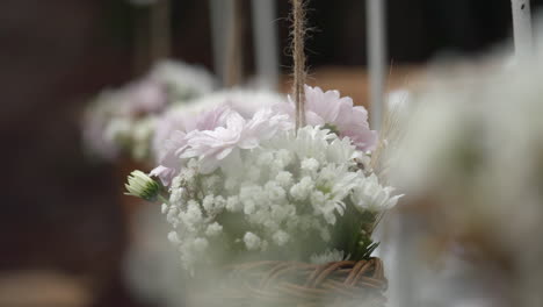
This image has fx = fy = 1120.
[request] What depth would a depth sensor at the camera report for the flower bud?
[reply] approximately 27 inches
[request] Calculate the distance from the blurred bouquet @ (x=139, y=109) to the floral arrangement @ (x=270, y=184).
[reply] approximately 26 inches
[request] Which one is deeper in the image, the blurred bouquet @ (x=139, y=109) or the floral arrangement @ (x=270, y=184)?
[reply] the blurred bouquet
